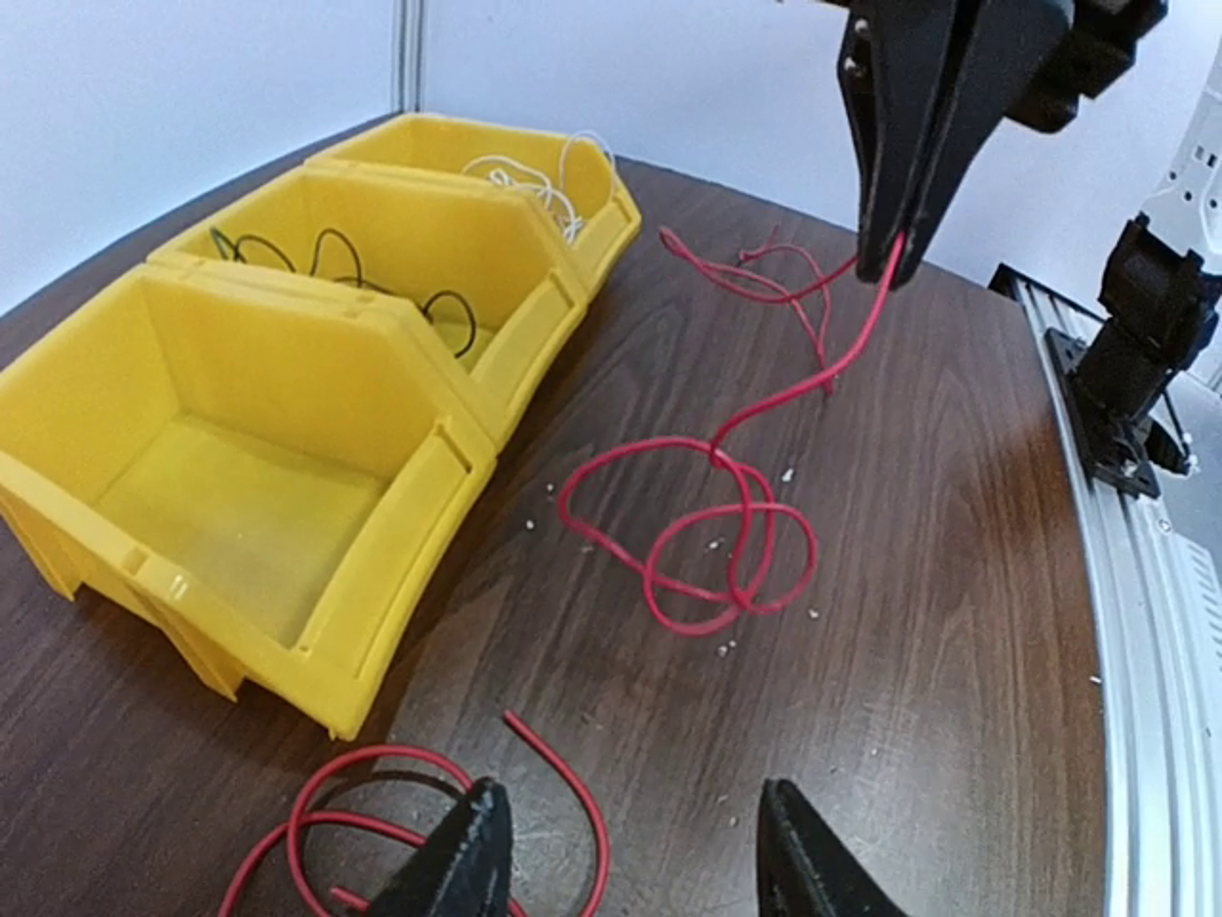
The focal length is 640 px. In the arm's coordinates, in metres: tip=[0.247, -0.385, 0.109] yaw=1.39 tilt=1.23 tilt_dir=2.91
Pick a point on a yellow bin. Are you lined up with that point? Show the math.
Yellow bin: pixel (239, 459)
Where the gripper would land, going straight down: (587, 894)
Gap right in the picture ≈ -0.164 m
Gap up in the picture ≈ 0.150 m
Picture right, in the arm's axes = (cos(yaw), sin(yaw)) = (cos(1.39), sin(1.39)) = (0.180, 0.984)
Picture up, in the arm's axes = (-sin(yaw), cos(yaw)) = (-0.984, 0.180)
Move = gap right × picture right + gap up × picture up = -0.164 × (0.180, 0.984) + 0.150 × (-0.984, 0.180) = (-0.177, -0.134) m
New position = tip + move = (0.247, -0.385) + (-0.177, -0.134) = (0.070, -0.519) m
Distance to move = √((-0.177)² + (-0.134)²) = 0.222 m
Lined up (within 0.02 m)? 0.222 ≥ 0.02, so no
